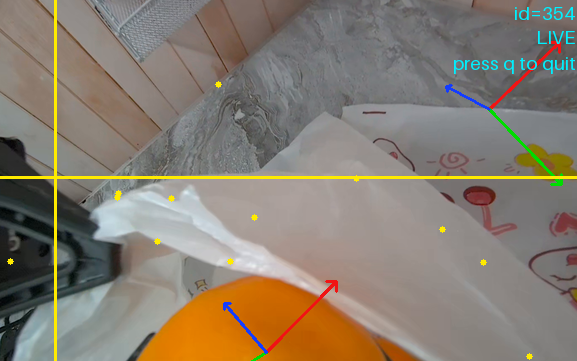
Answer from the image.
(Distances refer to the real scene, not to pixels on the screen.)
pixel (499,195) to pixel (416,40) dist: 9 in
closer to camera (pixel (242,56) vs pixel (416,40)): Pixel (416,40)
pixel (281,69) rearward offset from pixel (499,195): 8 in
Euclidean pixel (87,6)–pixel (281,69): 12 in
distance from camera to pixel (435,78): 14 in
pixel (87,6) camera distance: 16 in
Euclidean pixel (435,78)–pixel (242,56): 14 in
